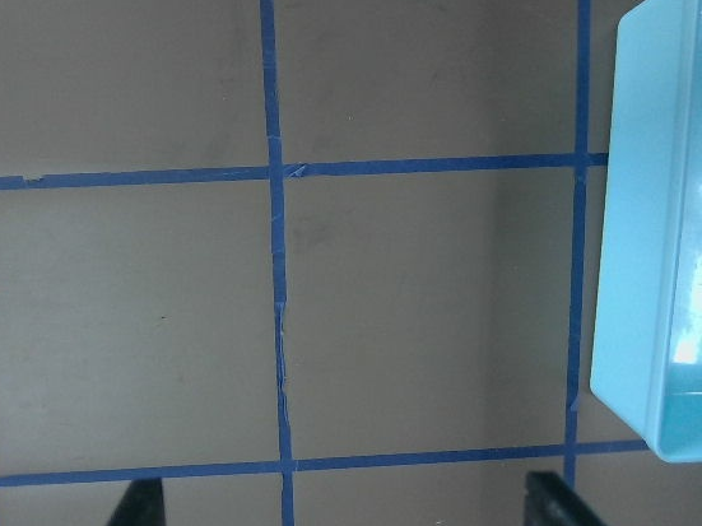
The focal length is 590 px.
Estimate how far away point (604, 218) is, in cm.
46.3
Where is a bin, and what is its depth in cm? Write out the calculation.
Pixel: (632, 223)
Edges: (645, 0), (645, 442)
Size in pixels = 442 - 0 = 442 px
True size: about 30.3 cm
Depth = focal length * true size / size in pixels = 590 * 30.3 / 442 = 40.4 cm
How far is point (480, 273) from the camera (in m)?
0.471
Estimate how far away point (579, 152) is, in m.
0.459
